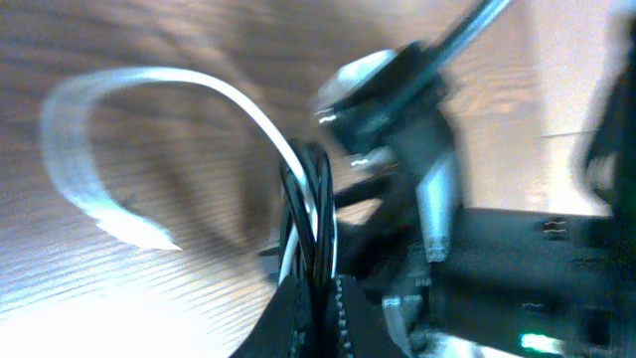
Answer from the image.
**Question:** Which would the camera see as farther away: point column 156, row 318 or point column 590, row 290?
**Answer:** point column 156, row 318

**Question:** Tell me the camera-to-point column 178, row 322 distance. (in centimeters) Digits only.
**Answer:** 18.2

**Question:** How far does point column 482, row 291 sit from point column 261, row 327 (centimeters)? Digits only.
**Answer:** 8.5

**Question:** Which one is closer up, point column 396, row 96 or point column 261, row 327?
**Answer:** point column 261, row 327

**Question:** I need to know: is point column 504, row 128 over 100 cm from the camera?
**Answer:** No

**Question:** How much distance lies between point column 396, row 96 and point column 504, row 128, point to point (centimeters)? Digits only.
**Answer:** 58.0

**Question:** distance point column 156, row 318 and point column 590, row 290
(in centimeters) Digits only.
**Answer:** 19.3

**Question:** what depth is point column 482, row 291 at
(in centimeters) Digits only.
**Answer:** 11.3

